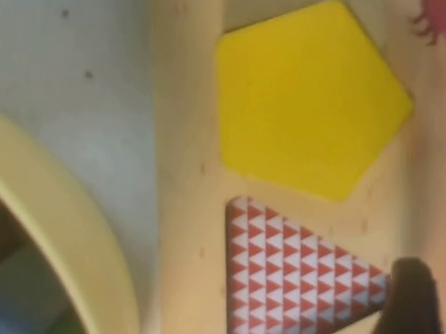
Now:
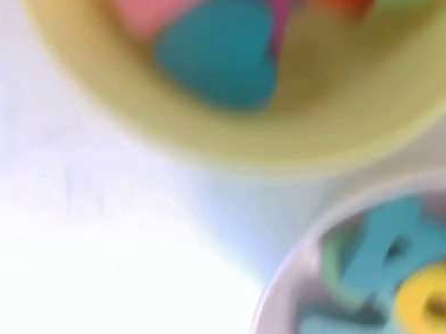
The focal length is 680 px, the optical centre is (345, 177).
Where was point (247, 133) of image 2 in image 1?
out of view
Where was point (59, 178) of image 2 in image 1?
out of view
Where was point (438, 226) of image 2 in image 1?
out of view
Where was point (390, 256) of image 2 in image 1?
out of view
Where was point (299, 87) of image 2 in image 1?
out of view
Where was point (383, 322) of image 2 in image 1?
out of view
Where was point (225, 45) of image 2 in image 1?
out of view
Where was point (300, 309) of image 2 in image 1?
out of view
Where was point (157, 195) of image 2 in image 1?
out of view
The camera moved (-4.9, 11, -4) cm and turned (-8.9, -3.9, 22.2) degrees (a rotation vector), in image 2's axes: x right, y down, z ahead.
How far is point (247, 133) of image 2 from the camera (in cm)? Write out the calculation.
Same point in image 1: out of view, so can't triangulate
Depth ≈ 17.8 cm
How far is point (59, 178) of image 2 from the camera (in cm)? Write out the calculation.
Same point in image 1: out of view, so can't triangulate
Depth ≈ 21.0 cm
